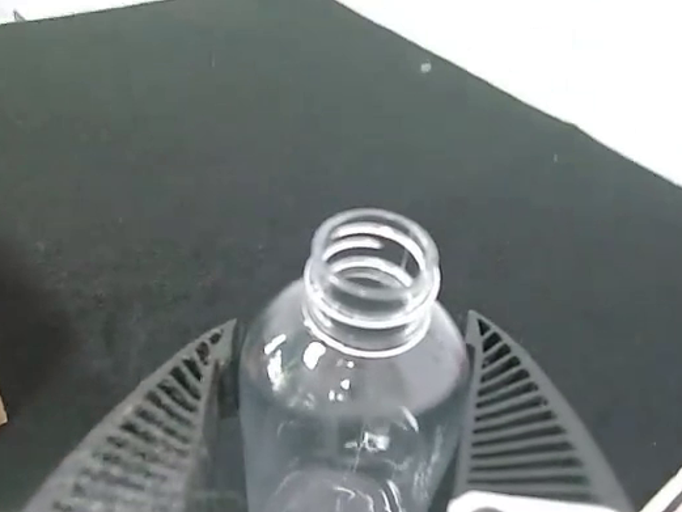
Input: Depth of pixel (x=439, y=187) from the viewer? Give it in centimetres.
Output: approximately 33.2 centimetres
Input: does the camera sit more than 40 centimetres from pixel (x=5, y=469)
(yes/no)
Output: no
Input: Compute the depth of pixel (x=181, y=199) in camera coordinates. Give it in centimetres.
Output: approximately 28.7 centimetres
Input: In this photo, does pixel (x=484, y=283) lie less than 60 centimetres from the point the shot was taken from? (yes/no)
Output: yes
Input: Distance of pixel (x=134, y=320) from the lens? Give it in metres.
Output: approximately 0.230 metres
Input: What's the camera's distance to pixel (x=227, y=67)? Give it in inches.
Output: approximately 15.7 inches
